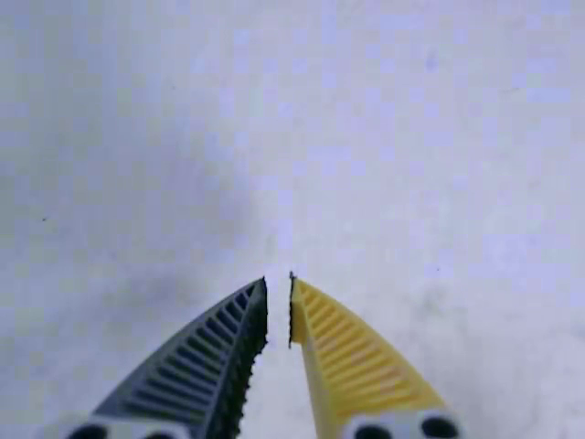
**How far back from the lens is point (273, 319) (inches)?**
I'd estimate 5.9 in.

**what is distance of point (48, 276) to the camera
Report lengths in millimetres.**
Somewhere near 138 mm.

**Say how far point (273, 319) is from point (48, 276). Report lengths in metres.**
I get 0.077 m.

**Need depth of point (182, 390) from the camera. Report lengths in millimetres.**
The camera is 84 mm from point (182, 390).

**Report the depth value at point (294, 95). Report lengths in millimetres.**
It's roughly 162 mm from the lens.

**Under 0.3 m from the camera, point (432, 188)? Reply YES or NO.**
YES

